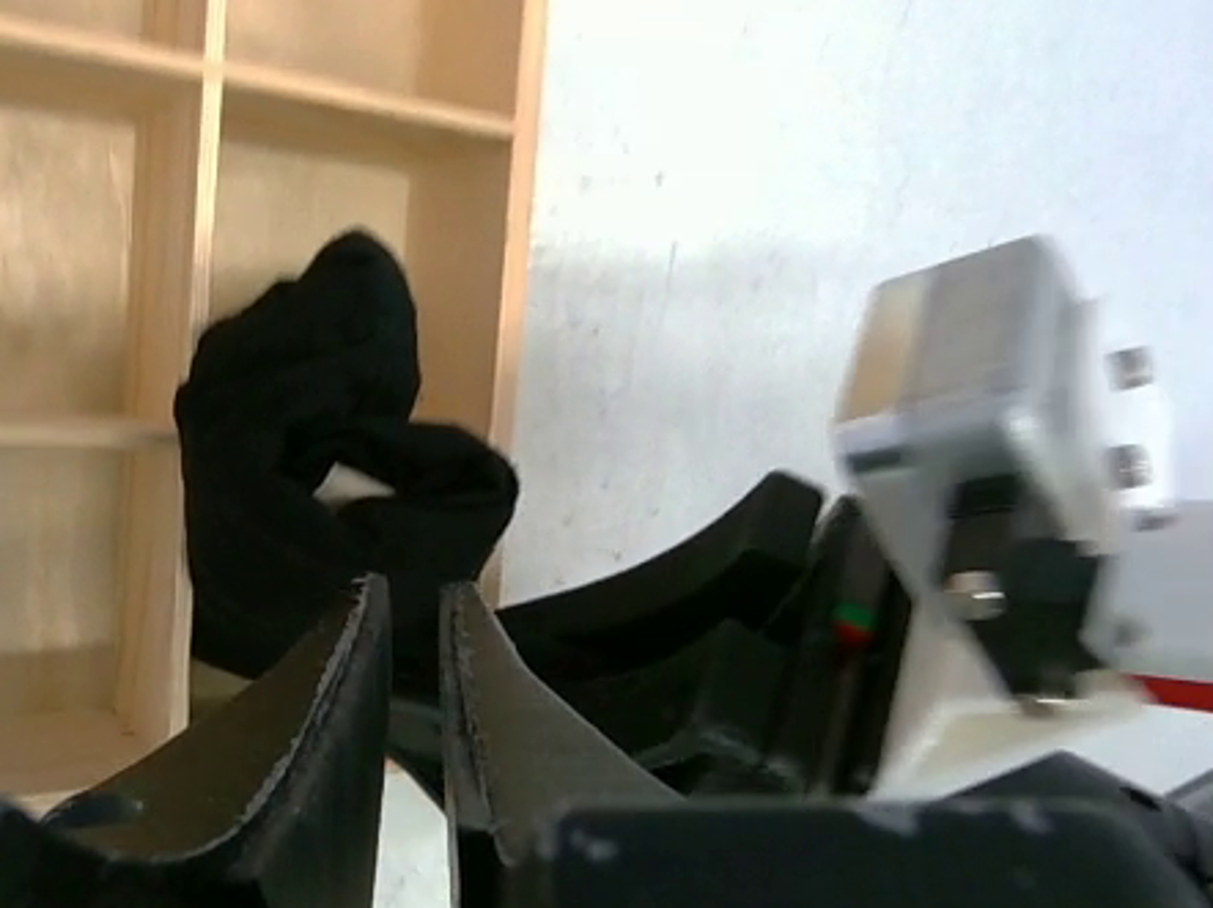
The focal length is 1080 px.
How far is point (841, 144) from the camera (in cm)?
38.5
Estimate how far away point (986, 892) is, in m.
0.031
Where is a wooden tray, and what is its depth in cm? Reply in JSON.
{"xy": [86, 61], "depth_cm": 21.6}
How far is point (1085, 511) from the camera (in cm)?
11.9
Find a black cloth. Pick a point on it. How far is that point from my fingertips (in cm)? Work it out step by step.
Where the fingertips would meet: pixel (419, 597), depth: about 14.9 cm
Black cloth: pixel (300, 390), depth: about 22.0 cm
Forward = object depth - fingertip depth = 22.0 - 14.9 = 7.1 cm
Right of the fingertips: about -2.7 cm
Down from the fingertips: about -3.4 cm
Straight-line distance = sqrt(forward^2 + right^2 + down^2) = sqrt(7.1^2 + (-2.7)^2 + (-3.4)^2) = 8.3 cm
